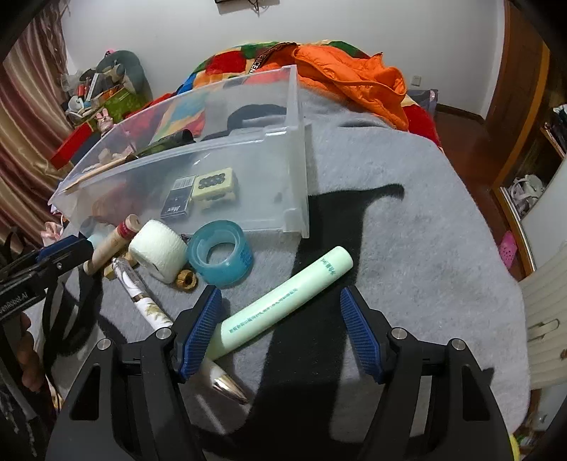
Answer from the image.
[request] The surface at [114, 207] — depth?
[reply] 5.3 inches.
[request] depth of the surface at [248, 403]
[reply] 3.4 inches.
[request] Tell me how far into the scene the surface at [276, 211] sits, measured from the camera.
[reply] 5.2 inches.
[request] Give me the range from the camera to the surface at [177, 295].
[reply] 5.1 inches.
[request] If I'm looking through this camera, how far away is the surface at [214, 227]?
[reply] 5.5 inches.
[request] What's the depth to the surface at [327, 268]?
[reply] 4.4 inches.
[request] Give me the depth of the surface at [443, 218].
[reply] 5.0 inches.
